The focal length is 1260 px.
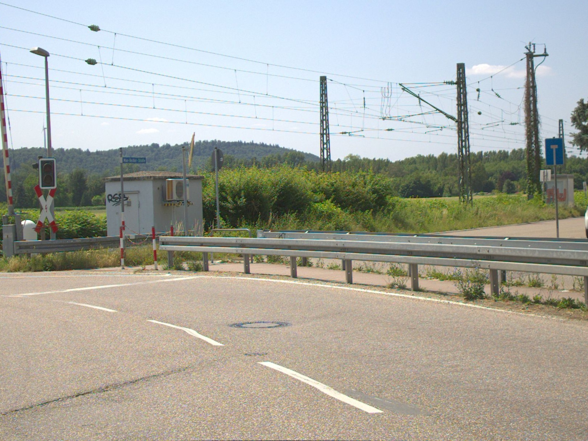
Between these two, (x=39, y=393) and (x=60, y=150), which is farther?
(x=60, y=150)

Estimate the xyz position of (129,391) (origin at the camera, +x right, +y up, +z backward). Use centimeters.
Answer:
(-135, -139, -1032)

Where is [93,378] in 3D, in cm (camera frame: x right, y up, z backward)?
(-173, -136, -1089)

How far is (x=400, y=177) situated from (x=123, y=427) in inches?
1705

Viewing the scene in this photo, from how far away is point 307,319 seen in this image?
1586 cm

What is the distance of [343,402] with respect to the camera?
31.2ft

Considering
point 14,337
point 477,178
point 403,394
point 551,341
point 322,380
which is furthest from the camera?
point 477,178

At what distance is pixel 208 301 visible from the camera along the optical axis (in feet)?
61.6

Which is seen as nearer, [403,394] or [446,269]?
[403,394]

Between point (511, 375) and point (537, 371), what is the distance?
0.28m

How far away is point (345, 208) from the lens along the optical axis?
43678mm

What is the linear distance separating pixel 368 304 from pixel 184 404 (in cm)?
822

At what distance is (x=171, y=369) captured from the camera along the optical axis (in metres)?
11.5

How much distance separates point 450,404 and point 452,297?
8671mm

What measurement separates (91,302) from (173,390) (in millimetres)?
9082

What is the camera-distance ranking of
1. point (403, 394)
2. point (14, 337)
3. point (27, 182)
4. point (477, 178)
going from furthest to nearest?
1. point (477, 178)
2. point (27, 182)
3. point (14, 337)
4. point (403, 394)

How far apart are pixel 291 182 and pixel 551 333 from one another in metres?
28.4

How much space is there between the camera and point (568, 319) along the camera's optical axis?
49.6 feet

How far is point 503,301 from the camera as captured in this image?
55.4ft

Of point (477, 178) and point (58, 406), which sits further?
point (477, 178)

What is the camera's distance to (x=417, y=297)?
1827 cm

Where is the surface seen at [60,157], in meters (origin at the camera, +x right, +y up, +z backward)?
(-5.97, 1.59, -32.04)

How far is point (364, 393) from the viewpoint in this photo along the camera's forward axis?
993 cm
